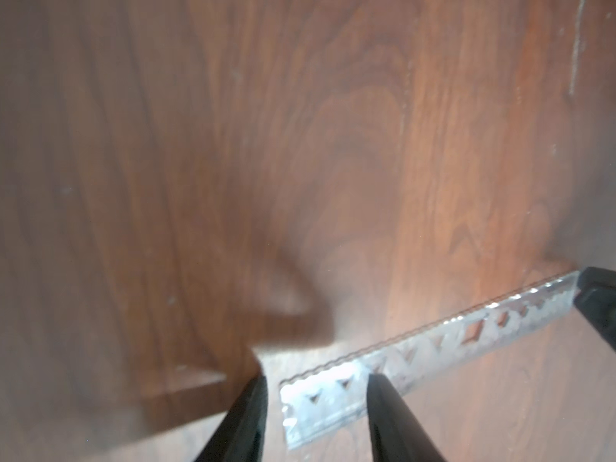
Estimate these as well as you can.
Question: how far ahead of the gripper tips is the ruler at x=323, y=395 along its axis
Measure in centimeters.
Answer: Estimated 0.7 centimeters.

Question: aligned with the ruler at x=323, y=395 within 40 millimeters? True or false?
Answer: true

